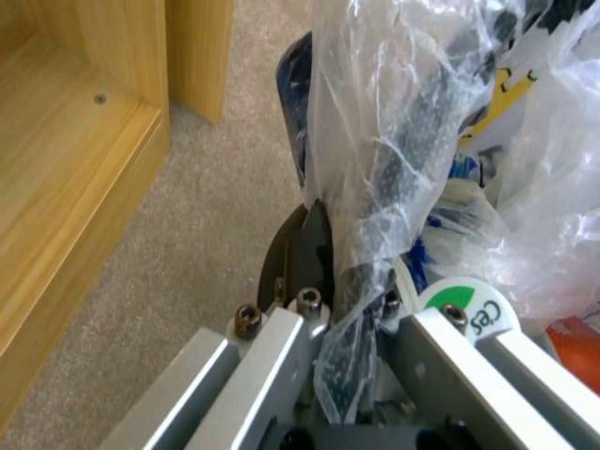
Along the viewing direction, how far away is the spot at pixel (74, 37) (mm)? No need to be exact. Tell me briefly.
Maybe 379 millimeters.
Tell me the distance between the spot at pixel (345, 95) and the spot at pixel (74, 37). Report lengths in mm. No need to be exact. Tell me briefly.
The distance is about 422 millimeters.
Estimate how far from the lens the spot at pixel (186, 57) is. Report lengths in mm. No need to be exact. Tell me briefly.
Depth: 462 millimeters.
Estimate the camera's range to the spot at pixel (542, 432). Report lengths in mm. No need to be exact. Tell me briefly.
Somewhere near 63 millimeters.
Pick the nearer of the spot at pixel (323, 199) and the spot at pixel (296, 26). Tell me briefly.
I'd say the spot at pixel (323, 199).
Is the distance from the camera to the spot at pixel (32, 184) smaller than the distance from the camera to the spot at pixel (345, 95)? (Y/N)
N
